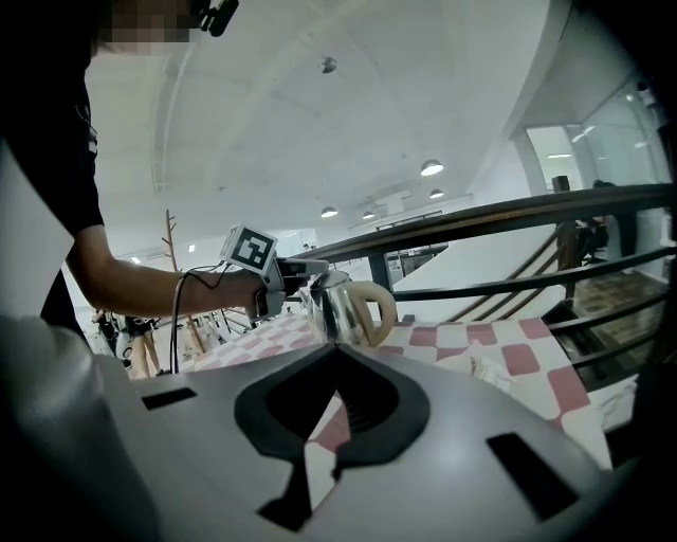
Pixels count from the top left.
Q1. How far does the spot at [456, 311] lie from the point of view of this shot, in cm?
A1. 167.4 centimetres.

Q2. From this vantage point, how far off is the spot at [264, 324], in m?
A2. 0.710 metres.

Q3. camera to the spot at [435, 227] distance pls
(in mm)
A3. 406 millimetres.

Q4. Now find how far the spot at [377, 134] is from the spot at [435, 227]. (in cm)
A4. 386.0 centimetres.

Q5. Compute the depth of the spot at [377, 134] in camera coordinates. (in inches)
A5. 114.9 inches.

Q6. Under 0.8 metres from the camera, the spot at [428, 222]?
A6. Yes.

